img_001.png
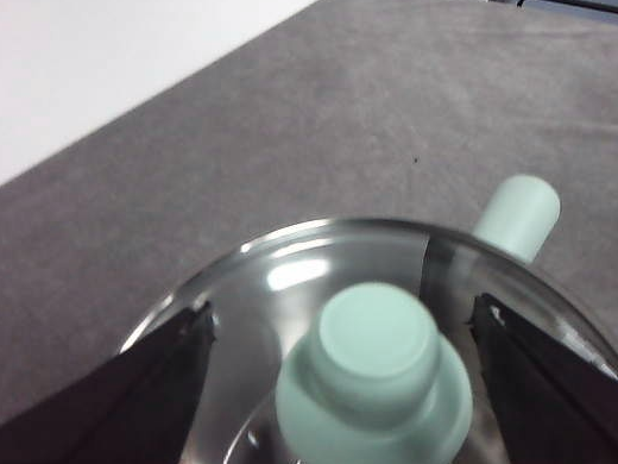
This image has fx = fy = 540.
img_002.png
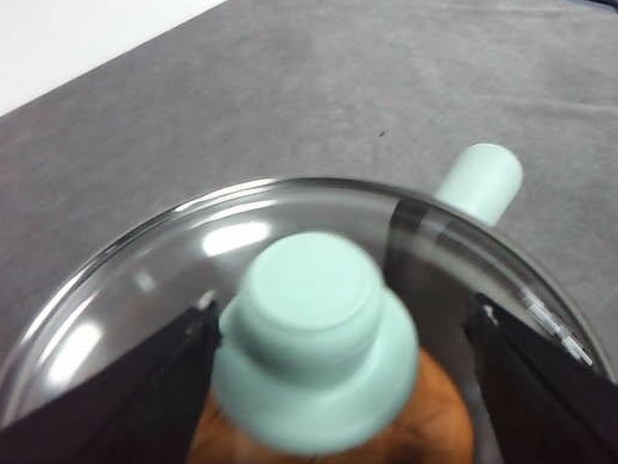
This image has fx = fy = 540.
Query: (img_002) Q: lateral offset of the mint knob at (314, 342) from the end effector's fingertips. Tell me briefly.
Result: 0.7 centimetres left, roughly.
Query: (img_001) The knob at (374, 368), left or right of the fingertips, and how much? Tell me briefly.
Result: That's 0.6 centimetres right.
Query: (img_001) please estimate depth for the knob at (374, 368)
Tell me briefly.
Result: 11.9 centimetres.
